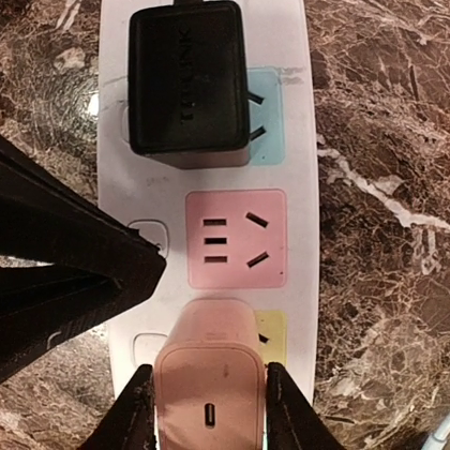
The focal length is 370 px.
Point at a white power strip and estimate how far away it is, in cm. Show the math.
Position in the image: (144, 192)
Edges: (99, 189), (318, 184)
Apparent span = √((318 - 99)² + (189 - 184)²) = 219 px
Actual span ≈ 7.6 cm
Distance from the camera = focal length × actual span / apparent span = 370 × 7.6 / 219 = 12.8 cm
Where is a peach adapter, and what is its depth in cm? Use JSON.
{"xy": [210, 372], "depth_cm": 8.3}
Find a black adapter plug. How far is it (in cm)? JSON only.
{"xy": [189, 101], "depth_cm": 7.5}
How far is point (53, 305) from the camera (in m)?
0.083
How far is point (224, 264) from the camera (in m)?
0.123
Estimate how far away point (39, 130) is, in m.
0.161
